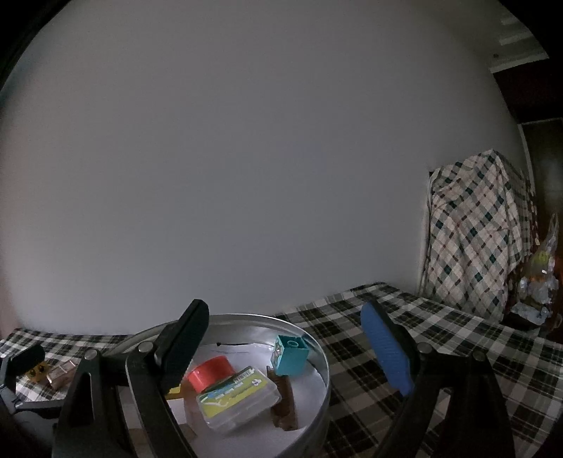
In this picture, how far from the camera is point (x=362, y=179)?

47.5cm

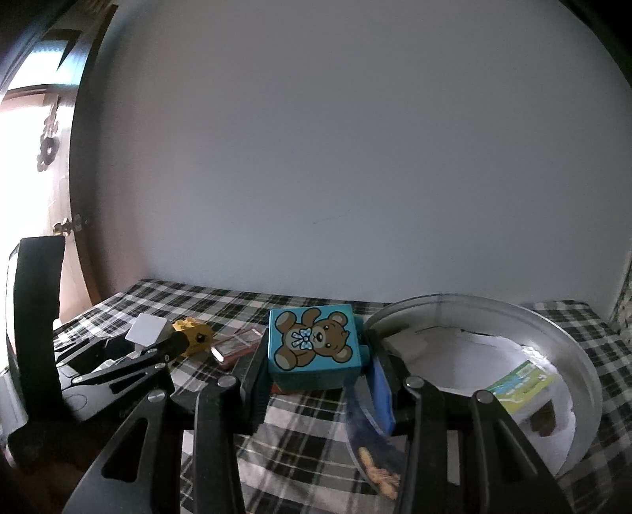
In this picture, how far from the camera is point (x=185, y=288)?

50.8cm

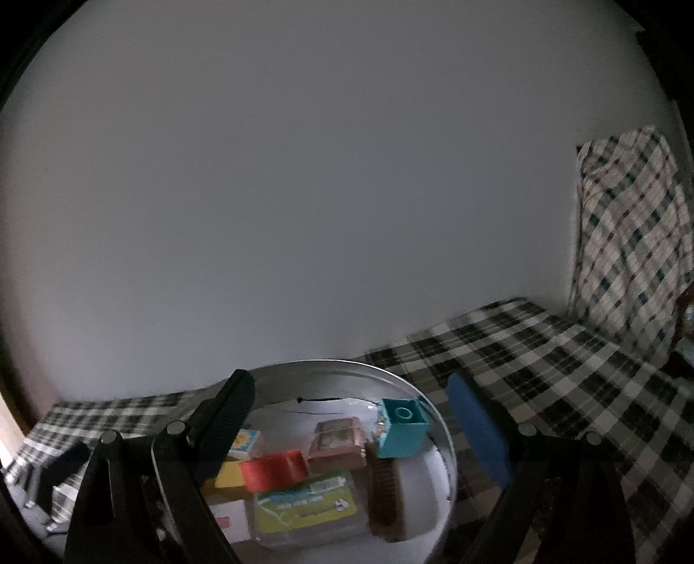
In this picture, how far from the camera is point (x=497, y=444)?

6.2cm

